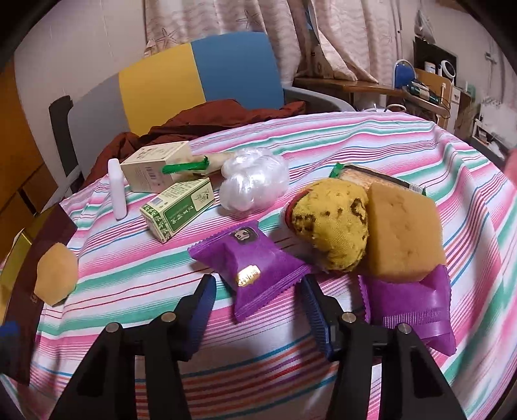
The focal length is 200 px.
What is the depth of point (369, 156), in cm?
22.7
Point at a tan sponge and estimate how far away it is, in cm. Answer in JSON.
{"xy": [404, 251], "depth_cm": 9.4}
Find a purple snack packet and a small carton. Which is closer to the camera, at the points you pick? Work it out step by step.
Purple snack packet: at (246, 258), depth: about 11.2 cm
Small carton: at (173, 209), depth: about 16.3 cm
Compare the depths: 11.2 < 16.3
Closer: purple snack packet
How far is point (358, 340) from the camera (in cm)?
5.9
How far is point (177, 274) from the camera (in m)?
0.142
